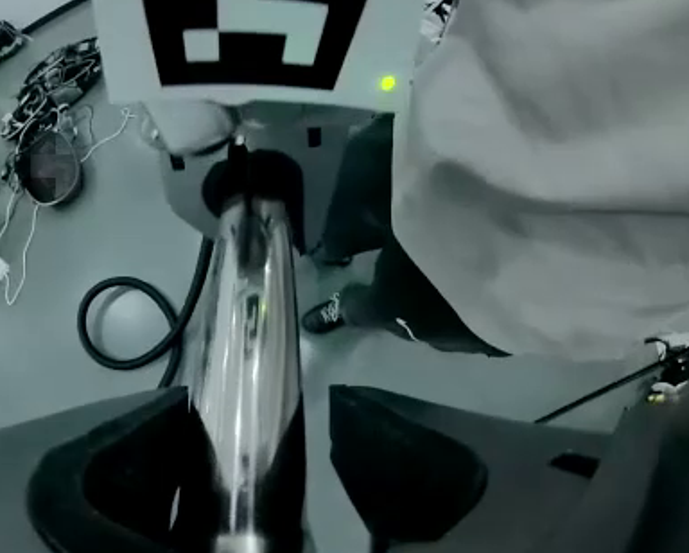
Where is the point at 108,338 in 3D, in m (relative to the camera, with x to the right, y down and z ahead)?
(-0.892, 0.269, 0.785)

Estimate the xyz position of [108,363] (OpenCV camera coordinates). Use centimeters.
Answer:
(-85.9, 36.1, 75.1)

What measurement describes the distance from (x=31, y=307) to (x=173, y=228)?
31.37 inches

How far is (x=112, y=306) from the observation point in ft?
2.675

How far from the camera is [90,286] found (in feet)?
2.633

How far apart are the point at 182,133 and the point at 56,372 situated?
52.35 inches

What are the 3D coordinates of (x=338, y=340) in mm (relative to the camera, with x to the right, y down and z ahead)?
(-18, 238, 1027)

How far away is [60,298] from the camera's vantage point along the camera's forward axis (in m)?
0.744

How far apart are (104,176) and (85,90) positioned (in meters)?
0.850

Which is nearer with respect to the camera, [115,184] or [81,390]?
[81,390]

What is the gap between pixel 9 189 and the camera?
72.9 cm

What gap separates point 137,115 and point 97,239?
0.768 metres

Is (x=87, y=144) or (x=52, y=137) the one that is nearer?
(x=52, y=137)

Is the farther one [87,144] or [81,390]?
[87,144]

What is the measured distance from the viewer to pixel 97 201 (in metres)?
0.882

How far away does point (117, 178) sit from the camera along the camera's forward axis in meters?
0.934

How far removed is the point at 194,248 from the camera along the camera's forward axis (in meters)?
0.964

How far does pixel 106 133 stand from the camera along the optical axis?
965 millimetres

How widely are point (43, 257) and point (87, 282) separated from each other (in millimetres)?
319

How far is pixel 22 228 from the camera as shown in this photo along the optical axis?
0.726m

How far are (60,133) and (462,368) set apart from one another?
221.2cm
